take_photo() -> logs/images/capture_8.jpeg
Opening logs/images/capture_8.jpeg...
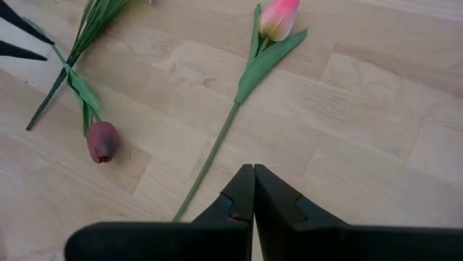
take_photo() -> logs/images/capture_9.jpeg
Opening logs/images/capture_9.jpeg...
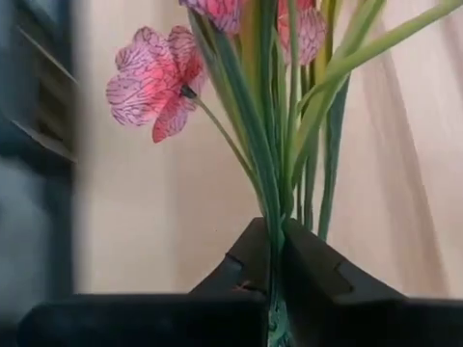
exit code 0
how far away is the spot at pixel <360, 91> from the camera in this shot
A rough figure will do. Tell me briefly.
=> The depth is 169 millimetres.
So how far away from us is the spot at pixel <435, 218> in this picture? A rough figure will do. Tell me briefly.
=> 156 millimetres from the camera.
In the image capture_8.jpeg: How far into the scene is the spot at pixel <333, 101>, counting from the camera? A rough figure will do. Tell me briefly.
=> 220 millimetres from the camera.
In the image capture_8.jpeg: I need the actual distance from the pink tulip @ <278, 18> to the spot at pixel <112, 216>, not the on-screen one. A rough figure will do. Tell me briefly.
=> Looks like 266 millimetres.
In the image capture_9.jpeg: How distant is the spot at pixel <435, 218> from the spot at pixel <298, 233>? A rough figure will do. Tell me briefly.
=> The distance is about 110 millimetres.
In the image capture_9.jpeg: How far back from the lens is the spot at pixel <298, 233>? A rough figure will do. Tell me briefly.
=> Around 89 millimetres.
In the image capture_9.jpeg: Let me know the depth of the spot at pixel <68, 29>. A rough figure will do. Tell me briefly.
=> It's roughly 170 millimetres from the lens.
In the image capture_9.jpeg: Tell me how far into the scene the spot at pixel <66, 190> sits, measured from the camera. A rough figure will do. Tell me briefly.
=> The camera is 153 millimetres from the spot at pixel <66, 190>.
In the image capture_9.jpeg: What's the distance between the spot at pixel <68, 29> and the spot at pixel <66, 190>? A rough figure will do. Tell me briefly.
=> About 87 millimetres, straight-line.
